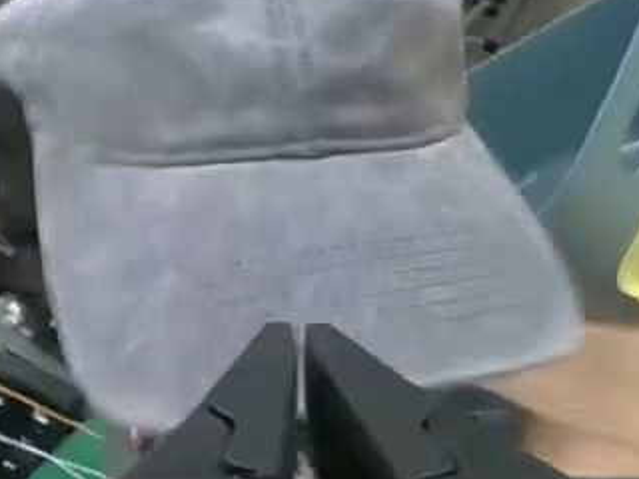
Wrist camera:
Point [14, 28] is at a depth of 21 centimetres.
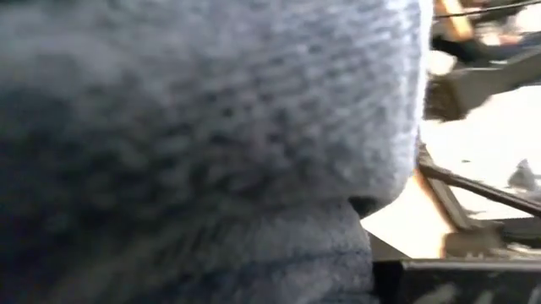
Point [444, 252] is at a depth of 58 centimetres.
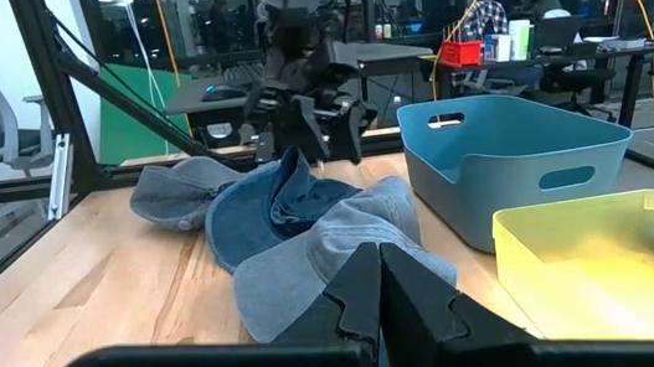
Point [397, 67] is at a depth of 119 centimetres.
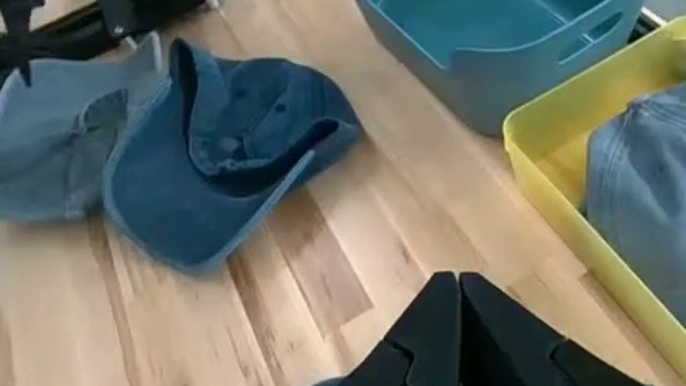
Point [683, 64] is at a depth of 40 centimetres.
